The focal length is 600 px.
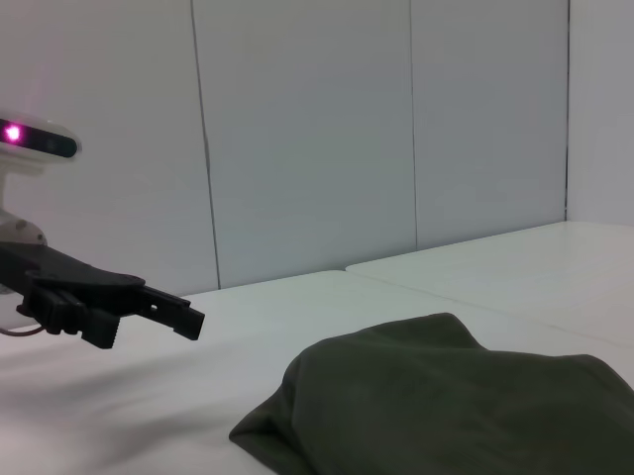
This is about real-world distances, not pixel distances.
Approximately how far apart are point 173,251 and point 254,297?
0.437 ft

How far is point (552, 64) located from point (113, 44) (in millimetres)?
841

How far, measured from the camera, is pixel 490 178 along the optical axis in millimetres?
1170

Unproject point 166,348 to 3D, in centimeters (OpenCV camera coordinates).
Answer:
(-16.8, 11.8, 65.1)

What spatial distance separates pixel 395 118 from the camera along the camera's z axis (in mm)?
1031

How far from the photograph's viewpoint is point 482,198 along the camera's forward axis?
1168 millimetres

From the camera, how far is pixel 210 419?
478 millimetres

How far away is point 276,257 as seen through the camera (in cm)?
94.8

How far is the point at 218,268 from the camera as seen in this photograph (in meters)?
0.896

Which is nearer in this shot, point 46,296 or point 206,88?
point 46,296

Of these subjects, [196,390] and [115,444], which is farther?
[196,390]

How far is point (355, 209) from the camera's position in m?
1.017

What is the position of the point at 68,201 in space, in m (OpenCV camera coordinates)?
(-0.327, -0.049, 0.779)

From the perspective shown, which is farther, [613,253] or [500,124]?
[500,124]

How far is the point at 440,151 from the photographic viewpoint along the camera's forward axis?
1096 millimetres

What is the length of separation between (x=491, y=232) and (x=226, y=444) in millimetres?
872

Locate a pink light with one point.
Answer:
(13, 133)

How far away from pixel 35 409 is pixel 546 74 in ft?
3.524
